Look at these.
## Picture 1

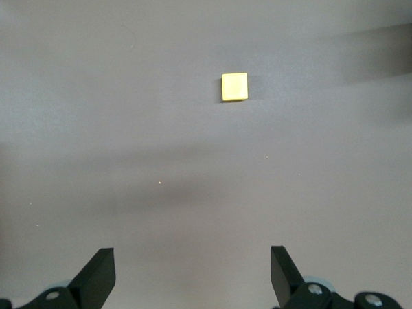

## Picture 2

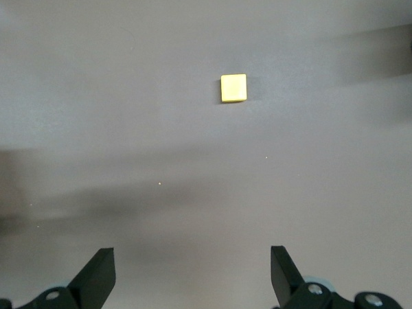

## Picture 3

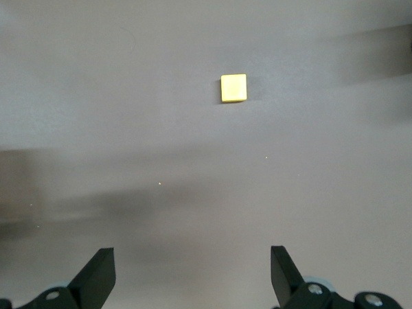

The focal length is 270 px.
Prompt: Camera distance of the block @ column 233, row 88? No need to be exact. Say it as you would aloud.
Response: fifty-one centimetres

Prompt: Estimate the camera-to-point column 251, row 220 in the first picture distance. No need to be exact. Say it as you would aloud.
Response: fifty-nine centimetres

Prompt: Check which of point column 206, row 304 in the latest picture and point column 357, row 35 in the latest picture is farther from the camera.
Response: point column 206, row 304 in the latest picture

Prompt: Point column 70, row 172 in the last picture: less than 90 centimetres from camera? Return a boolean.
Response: true

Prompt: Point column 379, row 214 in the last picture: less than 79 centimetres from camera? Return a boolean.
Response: true

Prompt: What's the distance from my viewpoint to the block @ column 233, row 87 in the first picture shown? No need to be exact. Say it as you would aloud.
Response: fifty-one centimetres

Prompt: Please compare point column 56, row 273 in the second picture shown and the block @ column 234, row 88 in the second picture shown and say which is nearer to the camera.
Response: the block @ column 234, row 88 in the second picture shown

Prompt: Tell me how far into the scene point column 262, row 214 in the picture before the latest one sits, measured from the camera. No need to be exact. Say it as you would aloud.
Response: fifty-nine centimetres

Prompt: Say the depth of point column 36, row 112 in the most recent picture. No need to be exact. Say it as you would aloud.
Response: fifty-nine centimetres

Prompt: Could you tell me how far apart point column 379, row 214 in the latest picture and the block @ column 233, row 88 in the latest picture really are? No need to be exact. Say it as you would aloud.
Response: forty-three centimetres

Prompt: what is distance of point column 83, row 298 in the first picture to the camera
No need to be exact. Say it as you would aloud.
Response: eleven centimetres

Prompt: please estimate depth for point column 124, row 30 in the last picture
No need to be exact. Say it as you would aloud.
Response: fifty-five centimetres

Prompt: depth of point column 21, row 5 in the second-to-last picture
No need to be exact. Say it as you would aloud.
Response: fifty-six centimetres

